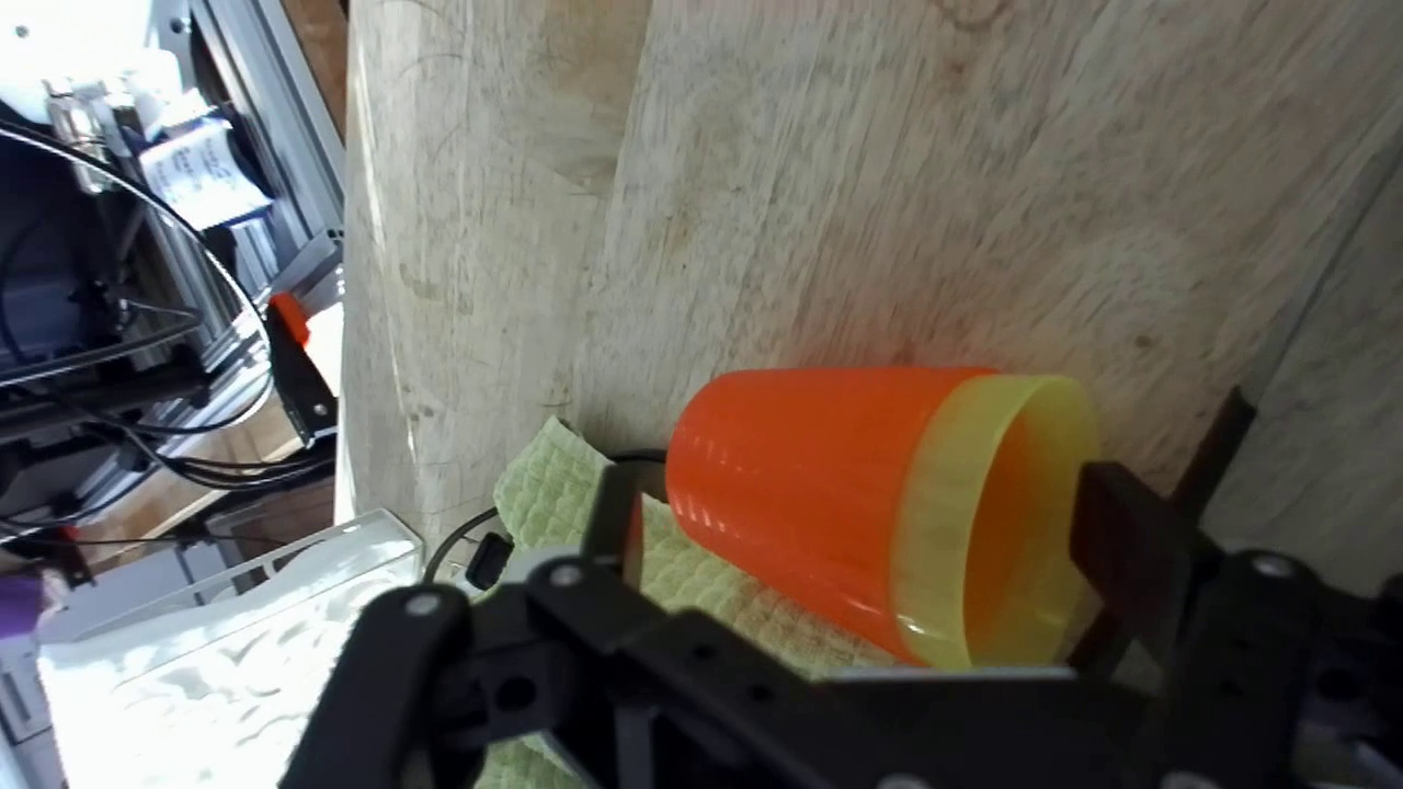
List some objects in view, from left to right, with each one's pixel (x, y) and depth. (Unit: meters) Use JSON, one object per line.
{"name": "white paper label", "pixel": [196, 172], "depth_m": 0.477}
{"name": "clear plastic container", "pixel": [220, 693], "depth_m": 0.385}
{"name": "light green cloth", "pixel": [544, 499], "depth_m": 0.319}

